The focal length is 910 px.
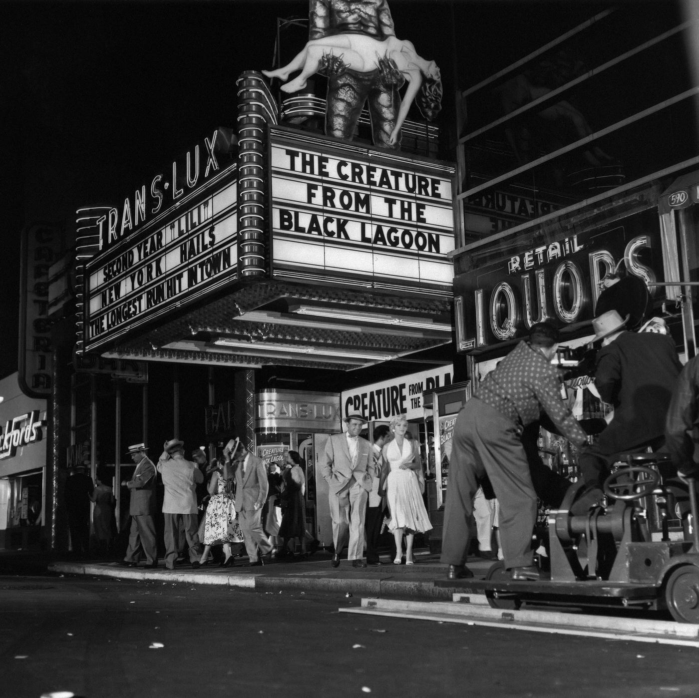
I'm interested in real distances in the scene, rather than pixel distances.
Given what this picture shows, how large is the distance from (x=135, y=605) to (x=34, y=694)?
4.35 m

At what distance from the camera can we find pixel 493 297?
42.8ft

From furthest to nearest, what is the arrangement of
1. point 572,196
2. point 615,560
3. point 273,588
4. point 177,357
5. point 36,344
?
1. point 36,344
2. point 177,357
3. point 572,196
4. point 273,588
5. point 615,560

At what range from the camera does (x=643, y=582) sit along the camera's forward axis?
500 centimetres

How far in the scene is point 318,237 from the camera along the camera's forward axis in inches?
503

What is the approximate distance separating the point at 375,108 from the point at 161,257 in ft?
14.1

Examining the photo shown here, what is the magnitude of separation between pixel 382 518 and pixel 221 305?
4007 mm

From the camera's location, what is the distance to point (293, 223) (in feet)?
41.2

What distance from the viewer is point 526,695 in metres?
3.42

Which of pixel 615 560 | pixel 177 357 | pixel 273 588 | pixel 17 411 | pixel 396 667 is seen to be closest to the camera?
pixel 396 667

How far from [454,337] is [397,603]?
7.71m

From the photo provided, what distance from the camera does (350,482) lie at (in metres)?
12.1

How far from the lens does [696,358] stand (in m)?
4.75

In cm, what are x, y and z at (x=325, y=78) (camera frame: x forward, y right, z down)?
(1457, -39, -434)

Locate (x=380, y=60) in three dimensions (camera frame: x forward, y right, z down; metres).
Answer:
(15.05, 0.52, -4.78)

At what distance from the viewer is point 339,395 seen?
19.1m

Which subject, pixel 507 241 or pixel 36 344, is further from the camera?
pixel 36 344

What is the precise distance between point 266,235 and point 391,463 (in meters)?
3.51

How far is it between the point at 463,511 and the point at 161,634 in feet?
7.11

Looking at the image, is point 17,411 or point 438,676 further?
point 17,411

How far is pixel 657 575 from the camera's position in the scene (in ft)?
16.2

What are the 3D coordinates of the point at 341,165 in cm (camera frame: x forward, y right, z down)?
(1319, -12, -267)

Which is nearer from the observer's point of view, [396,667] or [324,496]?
[396,667]
